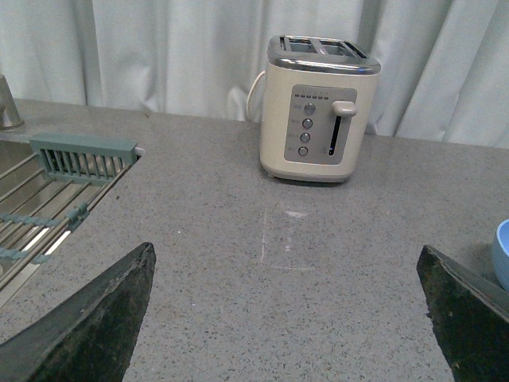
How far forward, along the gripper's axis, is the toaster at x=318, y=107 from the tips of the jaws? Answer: Approximately 343 mm.
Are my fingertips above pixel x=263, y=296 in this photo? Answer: Yes.
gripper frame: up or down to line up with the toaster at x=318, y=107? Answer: Go down.
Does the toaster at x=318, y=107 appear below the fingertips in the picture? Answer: No.
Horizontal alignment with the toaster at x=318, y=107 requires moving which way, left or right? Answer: Easy: right.
